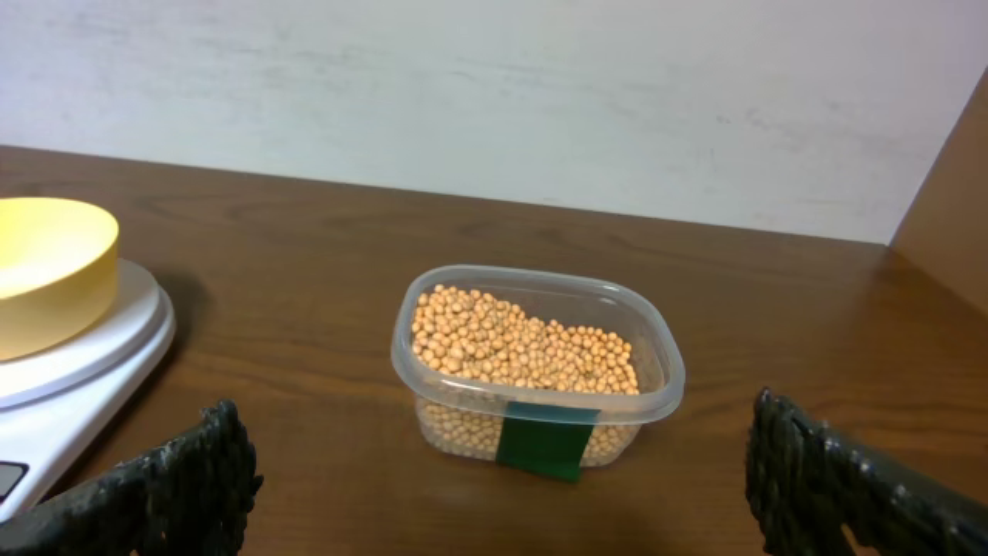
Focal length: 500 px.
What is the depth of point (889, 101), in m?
0.582
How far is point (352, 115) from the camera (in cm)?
55.9
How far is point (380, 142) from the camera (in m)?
0.578
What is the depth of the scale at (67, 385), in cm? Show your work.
Physical size ≈ 5.4 cm
Edge pixels: (28, 355), (106, 423)
Apparent size = √((106 − 28)² + (423 − 355)²) = 103 px
Depth = focal length × physical size ÷ apparent size = 500 × 5.4 ÷ 103 = 26.2 cm
